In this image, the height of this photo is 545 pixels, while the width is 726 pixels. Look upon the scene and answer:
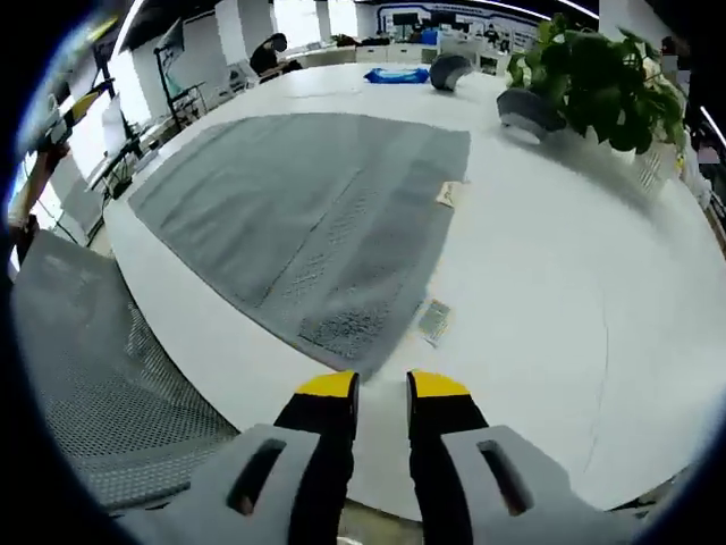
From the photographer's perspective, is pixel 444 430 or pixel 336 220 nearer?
pixel 444 430

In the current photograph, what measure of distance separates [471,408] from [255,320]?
15.0 cm

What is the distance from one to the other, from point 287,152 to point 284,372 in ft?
0.927

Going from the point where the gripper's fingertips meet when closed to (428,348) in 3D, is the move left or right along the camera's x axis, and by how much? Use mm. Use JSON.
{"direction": "right", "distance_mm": 21}

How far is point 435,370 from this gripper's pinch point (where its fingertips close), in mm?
26

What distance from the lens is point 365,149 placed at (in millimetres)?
276

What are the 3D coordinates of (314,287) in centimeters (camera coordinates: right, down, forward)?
(-4.4, 1.6, 16.9)

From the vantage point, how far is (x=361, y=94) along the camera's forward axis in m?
0.441

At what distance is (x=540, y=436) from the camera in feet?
0.307

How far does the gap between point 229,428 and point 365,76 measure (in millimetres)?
753

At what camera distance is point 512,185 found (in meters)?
0.222

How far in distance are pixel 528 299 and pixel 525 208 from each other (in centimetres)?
10.5

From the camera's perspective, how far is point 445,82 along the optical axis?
41.6cm

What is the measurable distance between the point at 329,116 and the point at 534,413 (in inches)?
18.87

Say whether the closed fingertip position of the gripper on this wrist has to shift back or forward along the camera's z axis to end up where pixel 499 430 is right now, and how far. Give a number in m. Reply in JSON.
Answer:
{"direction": "back", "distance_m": 0.072}

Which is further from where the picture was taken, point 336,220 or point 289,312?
point 336,220

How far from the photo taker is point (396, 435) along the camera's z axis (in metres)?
0.110

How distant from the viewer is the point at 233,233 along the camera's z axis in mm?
211

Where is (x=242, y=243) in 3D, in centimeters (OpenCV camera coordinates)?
(-12.5, -2.0, 20.1)

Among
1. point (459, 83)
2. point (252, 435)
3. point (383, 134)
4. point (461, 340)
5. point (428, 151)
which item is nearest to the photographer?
point (252, 435)

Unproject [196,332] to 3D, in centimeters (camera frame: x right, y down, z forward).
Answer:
(-14.8, 5.5, 15.3)

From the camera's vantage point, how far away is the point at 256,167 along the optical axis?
28.1cm

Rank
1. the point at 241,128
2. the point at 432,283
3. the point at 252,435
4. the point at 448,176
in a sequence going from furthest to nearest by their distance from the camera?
1. the point at 241,128
2. the point at 448,176
3. the point at 432,283
4. the point at 252,435

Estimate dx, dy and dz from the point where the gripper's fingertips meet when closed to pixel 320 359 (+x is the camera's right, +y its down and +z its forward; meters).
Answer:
(-0.046, 0.003, 0.012)

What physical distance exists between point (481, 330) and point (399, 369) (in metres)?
0.058

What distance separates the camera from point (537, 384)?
11.4 cm

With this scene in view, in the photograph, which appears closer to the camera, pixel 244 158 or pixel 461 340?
pixel 461 340
